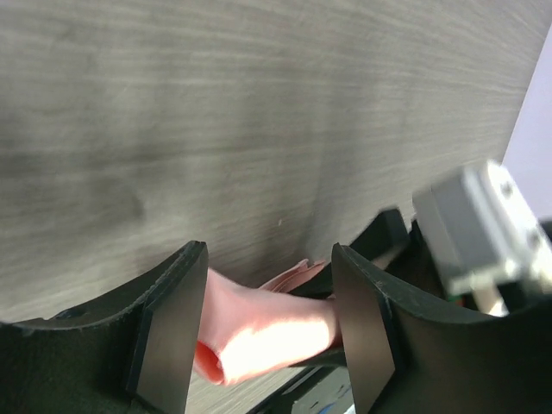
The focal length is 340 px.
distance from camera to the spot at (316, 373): 0.368 m
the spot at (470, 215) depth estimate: 0.120 m
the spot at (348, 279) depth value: 0.117 m
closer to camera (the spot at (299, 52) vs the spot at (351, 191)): The spot at (299, 52)
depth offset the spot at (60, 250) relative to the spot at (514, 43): -0.338 m
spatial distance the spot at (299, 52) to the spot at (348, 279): 0.141 m
